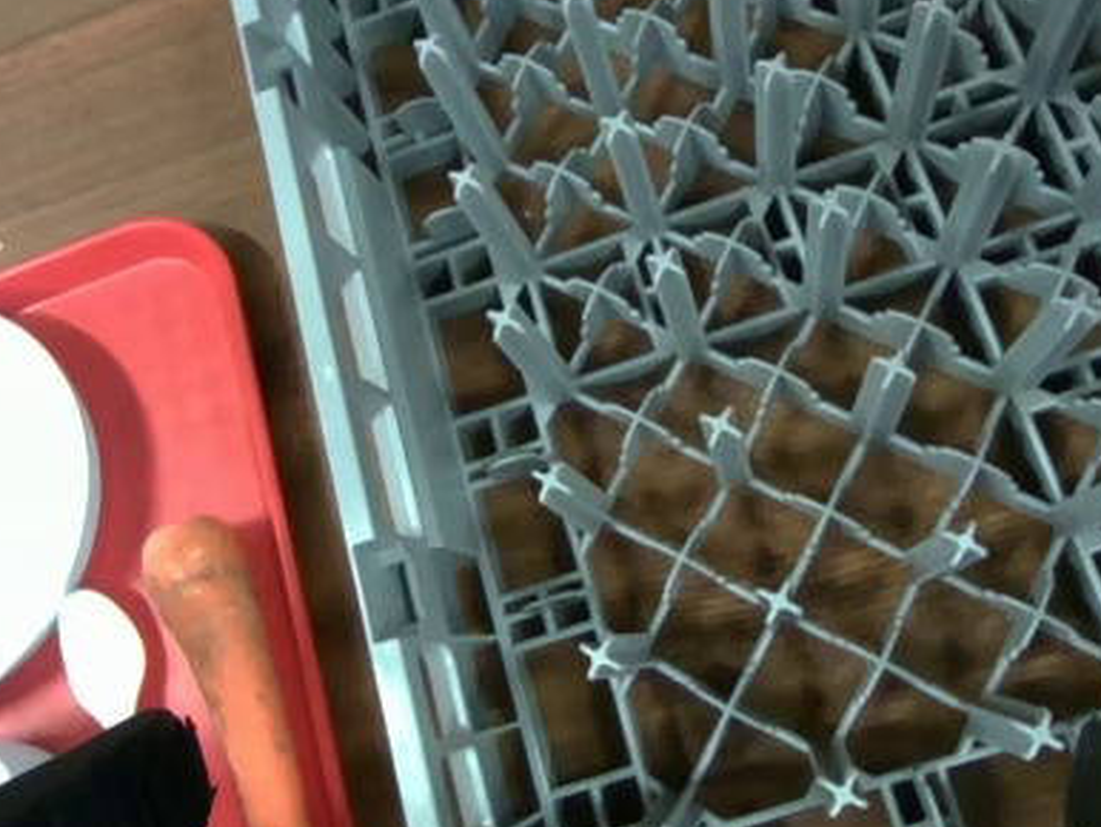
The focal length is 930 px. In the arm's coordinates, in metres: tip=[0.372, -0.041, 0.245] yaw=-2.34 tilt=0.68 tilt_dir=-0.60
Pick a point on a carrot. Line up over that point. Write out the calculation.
Carrot: at (198, 577)
Spot straight below the gripper: (727, 682)
Offset right in the image ≈ -0.195 m
Offset up in the image ≈ 0.036 m
Image right, in the arm's axes = (cos(yaw), sin(yaw)) = (cos(-2.34), sin(-2.34)) = (-0.696, -0.718)
Image up, in the arm's axes = (-sin(yaw), cos(yaw)) = (0.718, -0.696)
Move = offset right * image right + offset up * image up = -0.195 * (-0.696, -0.718) + 0.036 * (0.718, -0.696) = (0.162, 0.115) m
Goal = tip + move = (0.372, -0.041) + (0.162, 0.115) = (0.534, 0.074) m
Length of the move = sqrt(0.162^2 + 0.115^2) = 0.199 m
Lined up already (within 0.02 m)? 0.199 >= 0.02, so no
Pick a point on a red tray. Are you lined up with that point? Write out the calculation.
Red tray: at (121, 298)
Spot straight below the gripper: (727, 682)
Offset right in the image ≈ -0.270 m
Offset up in the image ≈ 0.163 m
Image right, in the arm's axes = (cos(yaw), sin(yaw)) = (cos(-2.34), sin(-2.34)) = (-0.696, -0.718)
Image up, in the arm's axes = (-sin(yaw), cos(yaw)) = (0.718, -0.696)
Move = offset right * image right + offset up * image up = -0.270 * (-0.696, -0.718) + 0.163 * (0.718, -0.696) = (0.305, 0.080) m
Goal = tip + move = (0.372, -0.041) + (0.305, 0.080) = (0.677, 0.039) m
Length of the move = sqrt(0.305^2 + 0.080^2) = 0.315 m
Lined up (within 0.02 m)? 0.315 >= 0.02, so no
